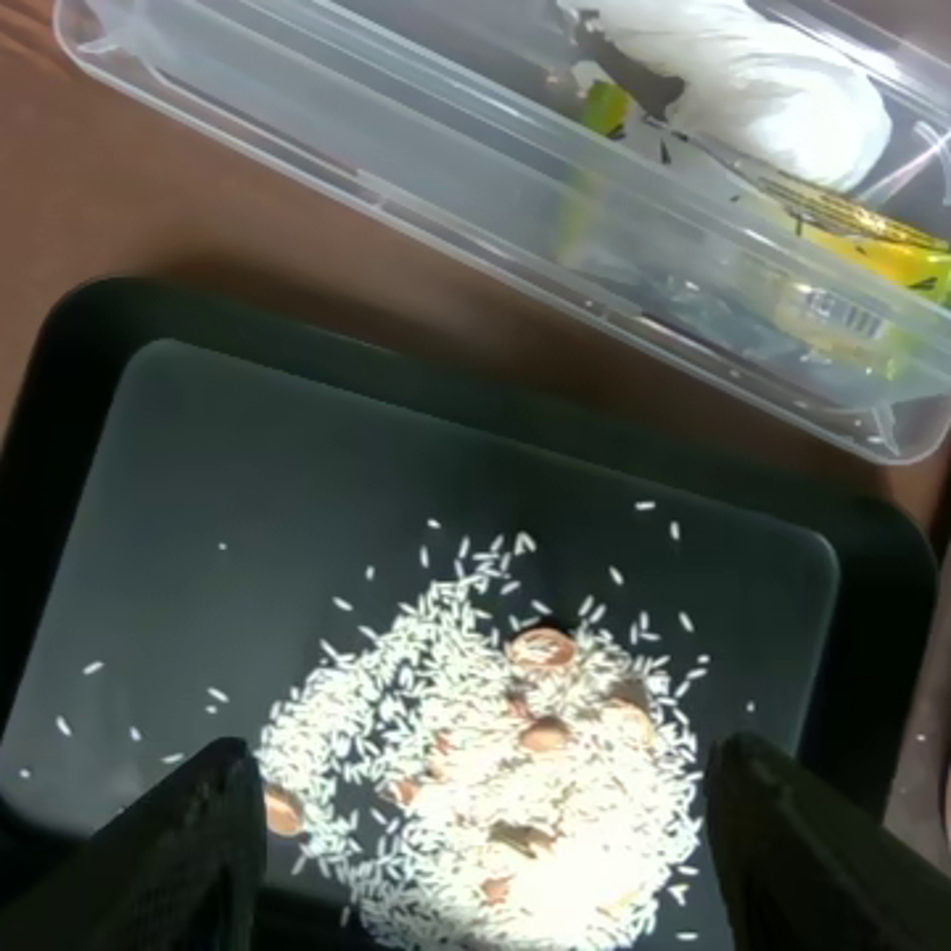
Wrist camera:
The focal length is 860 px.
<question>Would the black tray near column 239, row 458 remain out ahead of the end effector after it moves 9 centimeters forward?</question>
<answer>yes</answer>
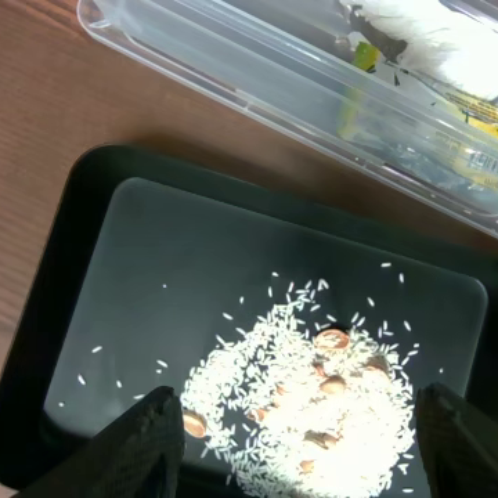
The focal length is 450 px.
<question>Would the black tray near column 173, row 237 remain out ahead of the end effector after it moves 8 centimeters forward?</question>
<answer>yes</answer>
